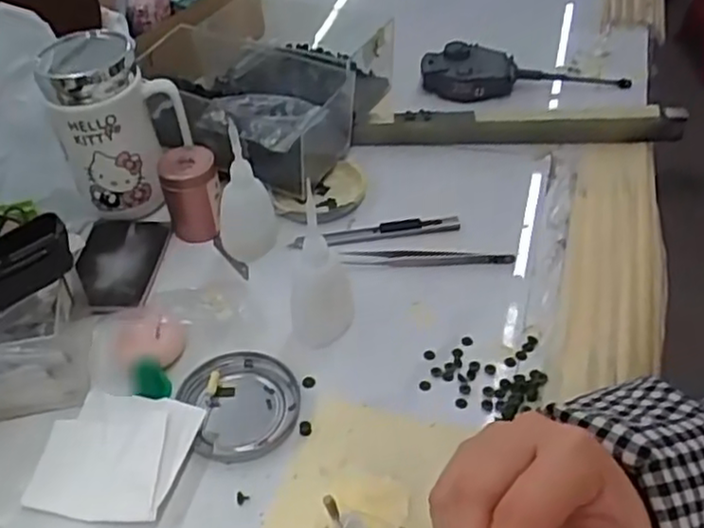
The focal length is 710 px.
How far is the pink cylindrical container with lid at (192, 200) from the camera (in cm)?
56.5
